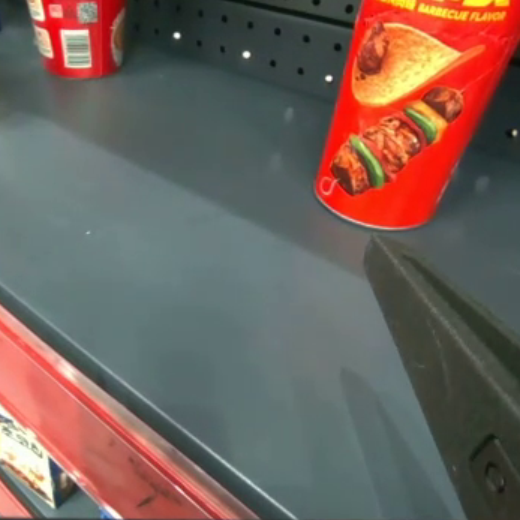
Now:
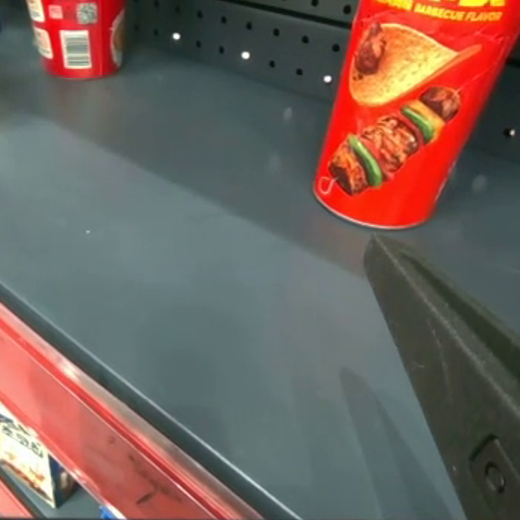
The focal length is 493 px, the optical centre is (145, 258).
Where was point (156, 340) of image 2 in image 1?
[156, 342]
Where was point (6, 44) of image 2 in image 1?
[6, 43]
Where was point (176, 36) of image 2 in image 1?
[176, 35]
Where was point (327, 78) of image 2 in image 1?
[328, 78]
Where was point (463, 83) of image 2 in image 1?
[467, 83]
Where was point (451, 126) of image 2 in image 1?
[454, 127]
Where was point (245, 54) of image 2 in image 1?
[245, 53]
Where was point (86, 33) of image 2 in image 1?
[86, 32]
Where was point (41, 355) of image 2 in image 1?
[39, 357]
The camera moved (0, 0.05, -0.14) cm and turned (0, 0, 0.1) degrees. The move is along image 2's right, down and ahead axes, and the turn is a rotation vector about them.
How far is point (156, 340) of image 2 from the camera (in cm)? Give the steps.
Match in image 1: (156, 342)
Lens distortion: small
With the camera's turn undone = (156, 342) rotated by (0, 0, -0.1) degrees = (156, 342)
Disparity in y = 342 - 340 = 2 px, too small to triangulate
Depth ≈ 19.7 cm
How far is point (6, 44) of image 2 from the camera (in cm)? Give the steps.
Match in image 1: (6, 43)
Lens distortion: small
With the camera's turn undone = (6, 43) rotated by (0, 0, -0.1) degrees = (6, 43)
Disparity in y = 43 - 44 = -1 px, too small to triangulate
Depth ≈ 41.5 cm
